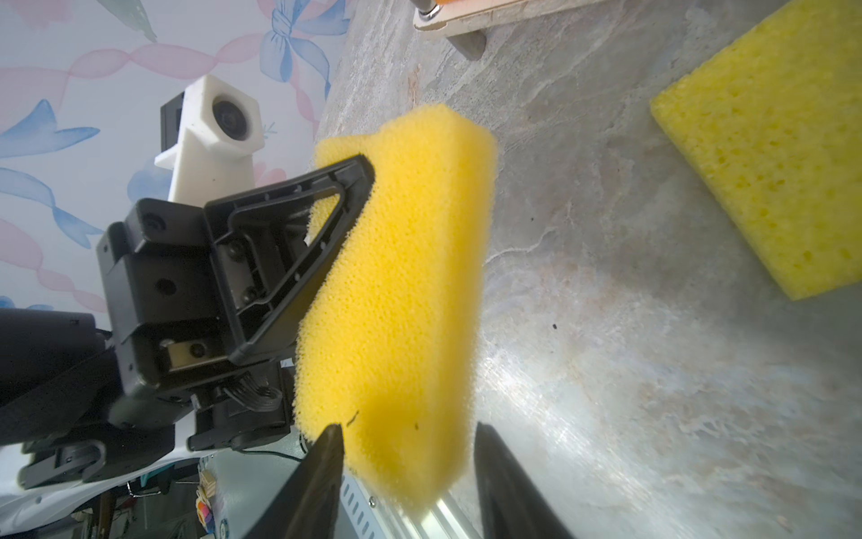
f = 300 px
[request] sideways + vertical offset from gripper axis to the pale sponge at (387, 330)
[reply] left 0.006 m / up 0.025 m
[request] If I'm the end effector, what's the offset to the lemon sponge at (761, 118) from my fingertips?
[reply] right 0.178 m / up 0.083 m / forward 0.103 m
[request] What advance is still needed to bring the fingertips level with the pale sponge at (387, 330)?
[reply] approximately 0.020 m
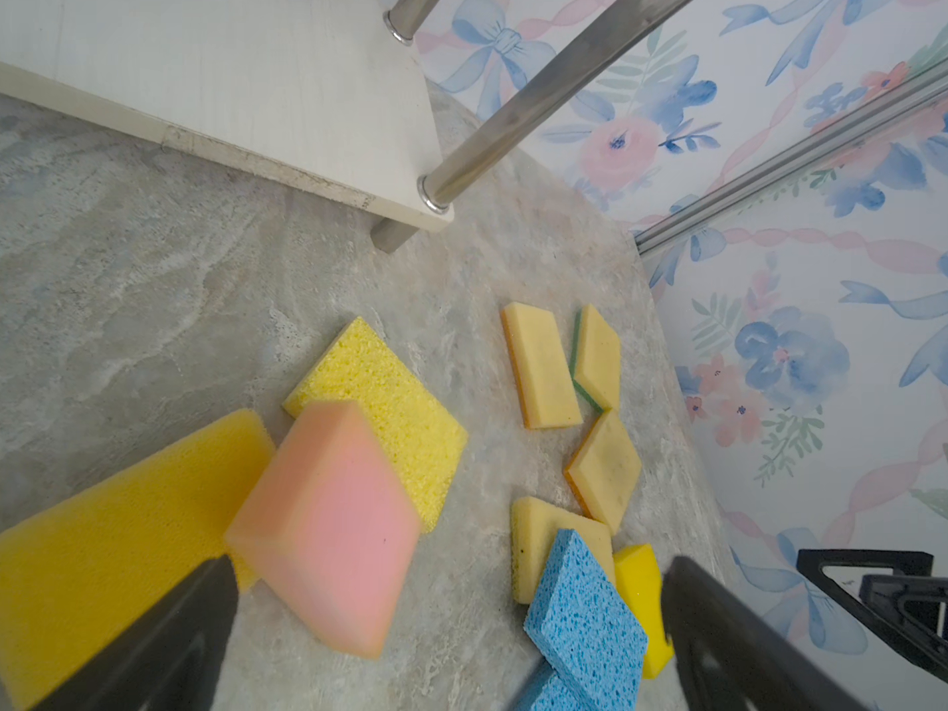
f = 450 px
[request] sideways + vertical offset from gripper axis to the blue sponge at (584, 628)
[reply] right 0.102 m / down 0.240 m
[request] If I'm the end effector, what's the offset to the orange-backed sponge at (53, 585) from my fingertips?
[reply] left 0.139 m / down 0.061 m / forward 0.044 m
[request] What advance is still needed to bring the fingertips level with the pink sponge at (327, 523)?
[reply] approximately 0.077 m
